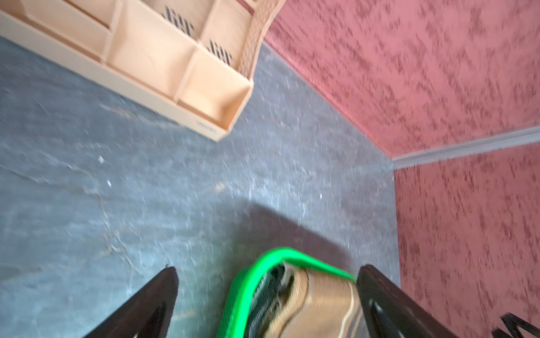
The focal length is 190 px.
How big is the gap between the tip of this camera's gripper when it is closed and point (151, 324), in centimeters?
5.3

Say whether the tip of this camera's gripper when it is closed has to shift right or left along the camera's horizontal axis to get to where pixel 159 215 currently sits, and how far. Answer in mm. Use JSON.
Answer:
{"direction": "left", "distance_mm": 150}

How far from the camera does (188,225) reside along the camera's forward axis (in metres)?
0.279

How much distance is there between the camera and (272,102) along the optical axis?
1.435 ft

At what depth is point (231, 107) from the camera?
12.44 inches

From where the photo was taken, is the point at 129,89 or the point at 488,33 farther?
the point at 488,33

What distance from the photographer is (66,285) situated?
0.644 ft

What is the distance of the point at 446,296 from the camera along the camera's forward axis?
60.3cm

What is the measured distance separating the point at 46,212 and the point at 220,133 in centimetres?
21.1

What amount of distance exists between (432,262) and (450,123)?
1.466 feet

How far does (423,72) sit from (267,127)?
43.3cm

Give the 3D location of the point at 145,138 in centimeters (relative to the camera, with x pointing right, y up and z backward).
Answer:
(-17.3, 3.8, -26.7)

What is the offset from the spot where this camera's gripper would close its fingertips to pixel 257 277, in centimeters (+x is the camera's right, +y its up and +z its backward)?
(-1.3, -7.2, -13.1)

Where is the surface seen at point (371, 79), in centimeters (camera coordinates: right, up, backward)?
(28.9, 23.0, -52.9)

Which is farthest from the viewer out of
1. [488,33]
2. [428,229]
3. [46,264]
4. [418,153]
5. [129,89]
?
[418,153]

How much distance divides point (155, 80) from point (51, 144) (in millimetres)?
133

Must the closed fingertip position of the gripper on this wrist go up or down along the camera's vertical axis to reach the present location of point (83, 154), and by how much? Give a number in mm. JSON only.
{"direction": "up", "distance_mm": 65}

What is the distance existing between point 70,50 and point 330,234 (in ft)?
1.751

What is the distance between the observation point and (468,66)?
451 mm

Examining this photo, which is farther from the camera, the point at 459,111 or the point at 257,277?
the point at 459,111

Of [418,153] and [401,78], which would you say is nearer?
[401,78]

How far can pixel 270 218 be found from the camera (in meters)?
0.371

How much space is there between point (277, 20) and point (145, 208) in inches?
17.92

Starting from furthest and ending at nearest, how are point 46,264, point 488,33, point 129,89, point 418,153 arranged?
1. point 418,153
2. point 488,33
3. point 129,89
4. point 46,264

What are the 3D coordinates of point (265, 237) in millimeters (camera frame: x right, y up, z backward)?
(-6, -123, -356)

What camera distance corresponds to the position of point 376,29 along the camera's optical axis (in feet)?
1.368

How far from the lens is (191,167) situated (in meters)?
0.298
